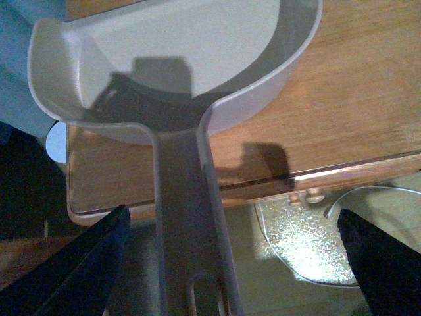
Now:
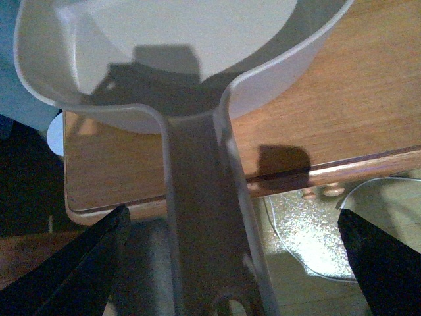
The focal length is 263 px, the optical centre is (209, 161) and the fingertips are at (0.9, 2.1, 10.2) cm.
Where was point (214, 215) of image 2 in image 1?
[191, 215]
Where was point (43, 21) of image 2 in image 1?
[52, 43]
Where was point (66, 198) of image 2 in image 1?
[68, 201]
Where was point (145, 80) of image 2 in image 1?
[141, 96]
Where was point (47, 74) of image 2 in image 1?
[55, 93]
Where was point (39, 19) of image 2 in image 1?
[50, 41]
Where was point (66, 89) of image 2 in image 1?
[70, 105]
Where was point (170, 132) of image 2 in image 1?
[159, 147]
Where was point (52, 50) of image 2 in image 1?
[60, 70]
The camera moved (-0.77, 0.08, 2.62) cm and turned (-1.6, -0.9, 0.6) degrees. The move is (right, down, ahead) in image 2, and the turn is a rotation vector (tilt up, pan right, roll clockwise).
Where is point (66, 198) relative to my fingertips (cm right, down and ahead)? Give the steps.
Match in image 1: (68, 201)
Lens distortion: small
Corrected for the turn = (68, 201) rotated by (1.6, 0.9, -0.6) degrees = (74, 195)
Parallax in x = 74 - 66 = 8 px, too small to triangulate
Depth by eye ≈ 19.4 cm
Right of the camera = (x - centre x) · depth / focal length = (66 - 209) · 19.4 / 263 = -10.5 cm
Down from the camera = (y - centre y) · depth / focal length = (198 - 161) · 19.4 / 263 = 2.7 cm
Offset = (right, down, depth) - fingertips = (-10.5, 2.7, 19.4) - (0.9, 2.1, 10.2) = (-11.4, 0.6, 9.2) cm
If I closed now, would that point be between the fingertips? no
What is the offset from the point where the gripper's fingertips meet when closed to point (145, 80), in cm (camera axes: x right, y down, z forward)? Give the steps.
Match in image 1: (141, 96)
Lens distortion: small
Corrected for the turn = (141, 96) rotated by (1.6, 0.9, -0.6) degrees = (144, 89)
Parallax in y = 89 - 80 = 9 px, too small to triangulate
Depth by eye ≈ 19.9 cm
Right of the camera = (x - centre x) · depth / focal length = (145 - 209) · 19.9 / 263 = -4.8 cm
Down from the camera = (y - centre y) · depth / focal length = (80 - 161) · 19.9 / 263 = -6.1 cm
Offset = (right, down, depth) - fingertips = (-4.8, -6.1, 19.9) - (0.9, 2.1, 10.2) = (-5.7, -8.2, 9.7) cm
If I closed now, would that point be between the fingertips? no
